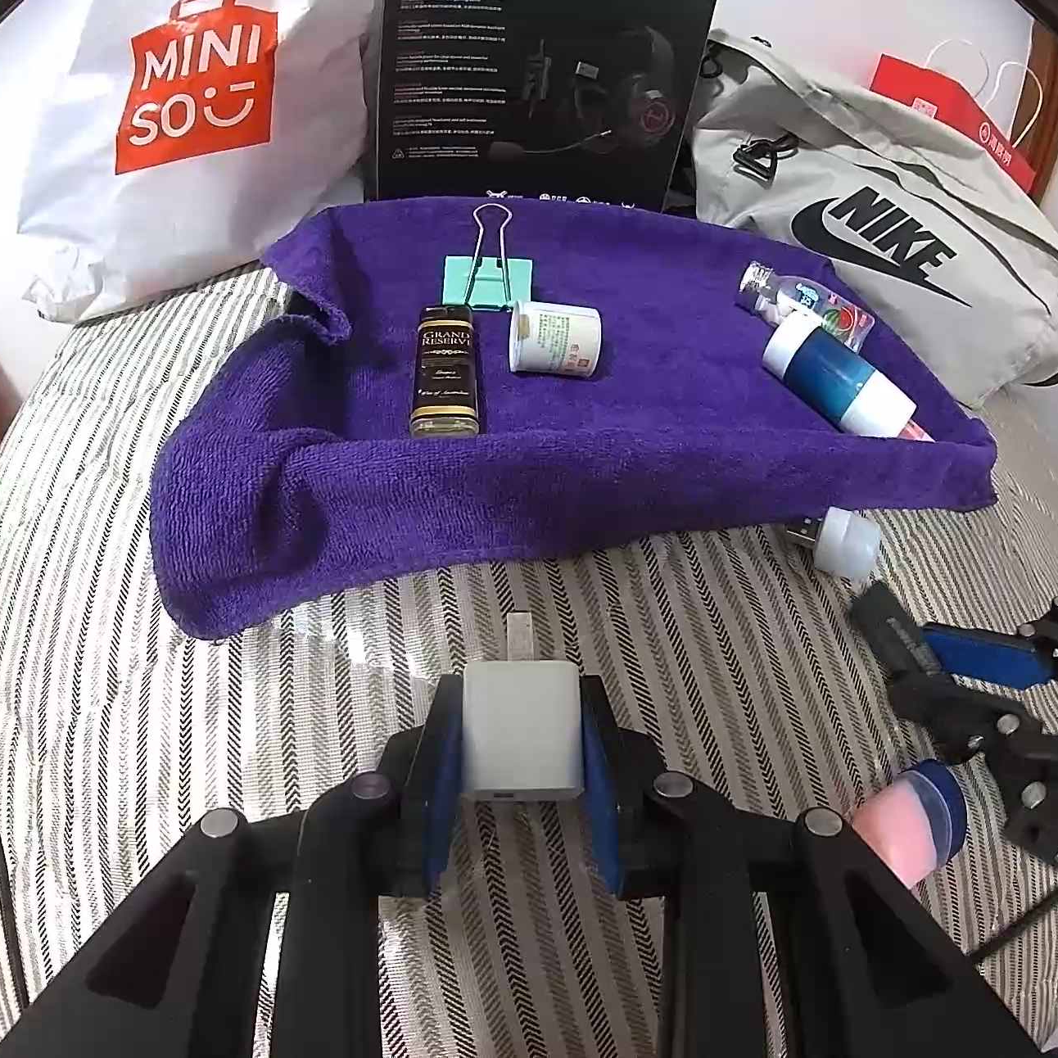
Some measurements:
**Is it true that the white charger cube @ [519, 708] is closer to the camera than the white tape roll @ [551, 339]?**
yes

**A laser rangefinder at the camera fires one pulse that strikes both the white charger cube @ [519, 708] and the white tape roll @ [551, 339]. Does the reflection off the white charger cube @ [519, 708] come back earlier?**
yes

